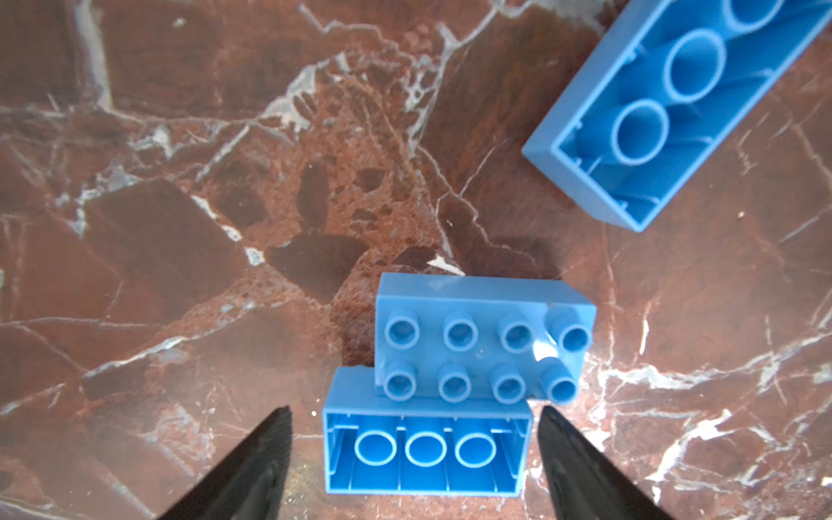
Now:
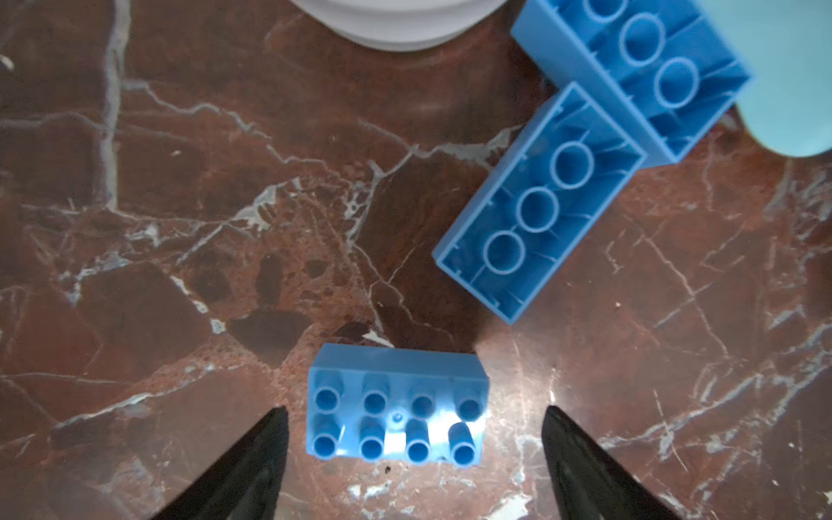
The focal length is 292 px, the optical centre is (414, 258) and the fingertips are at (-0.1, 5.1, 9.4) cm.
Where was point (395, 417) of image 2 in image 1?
[479, 351]
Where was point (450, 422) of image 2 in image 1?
[542, 355]
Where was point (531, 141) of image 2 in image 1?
out of view
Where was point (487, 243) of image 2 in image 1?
[618, 120]
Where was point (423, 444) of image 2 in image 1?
[516, 380]
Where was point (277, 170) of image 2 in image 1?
[315, 44]
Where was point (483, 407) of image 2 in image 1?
[589, 337]
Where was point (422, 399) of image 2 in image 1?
[517, 329]
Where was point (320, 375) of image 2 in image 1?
[392, 305]
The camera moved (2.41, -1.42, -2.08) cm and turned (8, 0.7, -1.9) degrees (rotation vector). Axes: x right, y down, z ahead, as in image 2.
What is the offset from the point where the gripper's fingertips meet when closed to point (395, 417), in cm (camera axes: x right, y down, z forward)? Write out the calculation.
Match in image 1: (479, 351)
Lens distortion: small
With the camera's turn undone = (479, 351) rotated by (-8, -0.7, 1.9) degrees = (475, 400)
Disparity in x = 475 - 395 = 80 px
Pixels from centre = 475 - 414 = 61 px
Depth = (focal length * move right - pixels from centre * move ahead) / disparity = (292 * 2.41 - 61 * (-2.08)) / 80 = (703.72 - (-126.88)) / 80 = 830.6 / 80 = 10.4 cm
Right of the camera ~ -0.7 cm
Down from the camera ~ 5.3 cm
Offset = (right, down, depth) - fingertips = (-0.7, 5.3, 10.4) - (-0.1, 5.1, 9.4) = (-0.6, 0.2, 1.0) cm
Between the fingers? maybe
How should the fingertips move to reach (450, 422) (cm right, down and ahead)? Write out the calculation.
Match in image 1: (542, 355)
Lens distortion: small
With the camera's turn undone = (542, 355) rotated by (-8, -0.7, 1.9) degrees = (541, 407)
Disparity in x = 541 - 450 = 91 px
Pixels from centre = 541 - 414 = 127 px
Depth = (focal length * move right - pixels from centre * move ahead) / disparity = (292 * 2.41 - 127 * (-2.08)) / 91 = (703.72 - (-264.16)) / 91 = 967.88 / 91 = 10.6 cm
Right of the camera ~ 1.3 cm
Down from the camera ~ 5.6 cm
Offset = (right, down, depth) - fingertips = (1.3, 5.6, 10.6) - (-0.1, 5.1, 9.4) = (1.4, 0.5, 1.2) cm
Between the fingers? maybe
